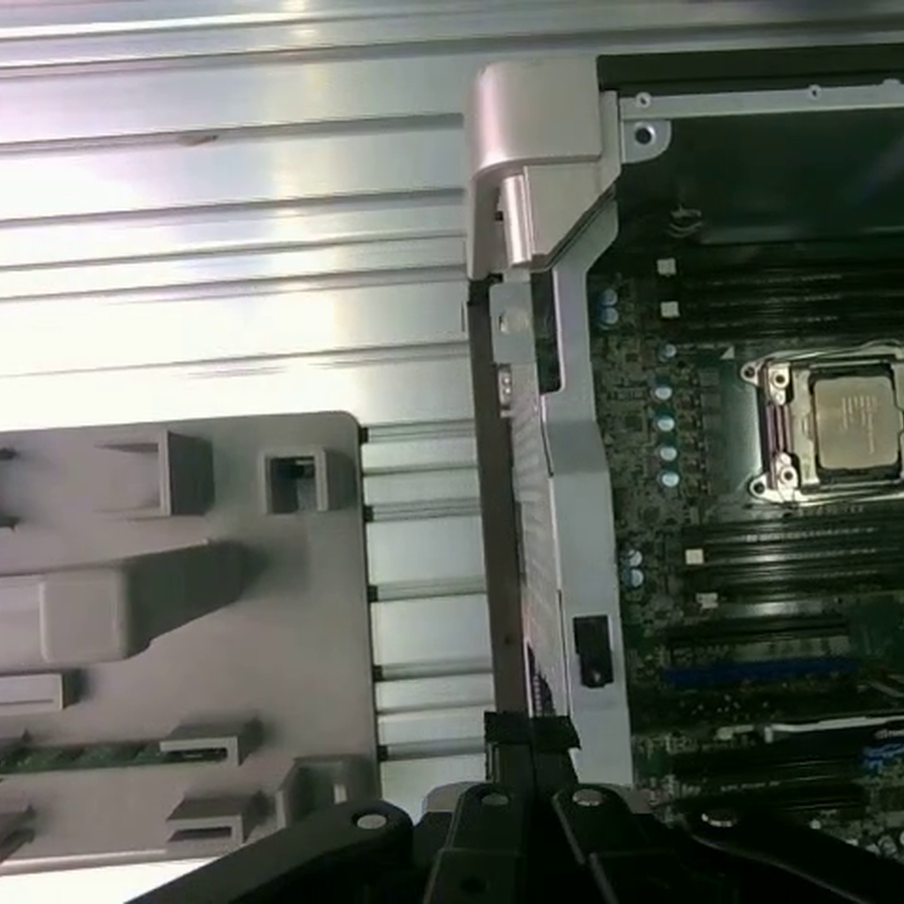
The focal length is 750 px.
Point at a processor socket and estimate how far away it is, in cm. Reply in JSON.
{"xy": [850, 434], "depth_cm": 35.5}
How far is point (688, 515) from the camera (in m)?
0.358
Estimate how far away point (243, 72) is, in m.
0.381
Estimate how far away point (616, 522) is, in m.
0.357
